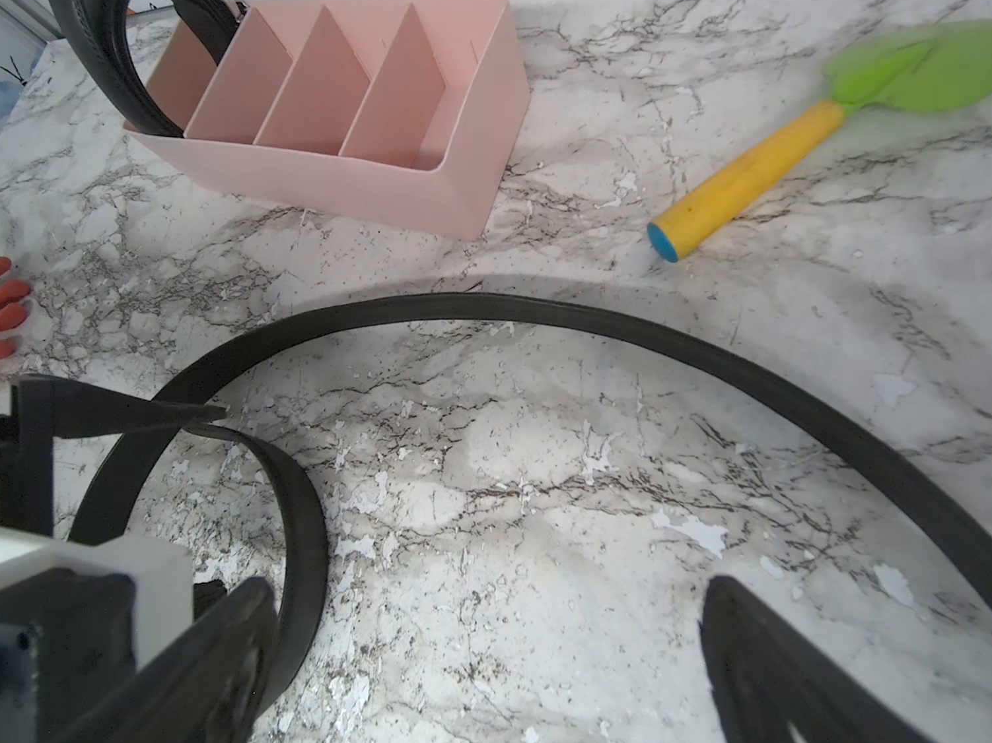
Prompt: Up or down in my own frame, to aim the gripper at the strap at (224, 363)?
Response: down

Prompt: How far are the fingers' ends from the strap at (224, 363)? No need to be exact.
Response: about 29 cm

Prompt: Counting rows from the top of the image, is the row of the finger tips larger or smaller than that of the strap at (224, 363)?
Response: larger

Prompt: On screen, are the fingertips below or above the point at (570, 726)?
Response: above

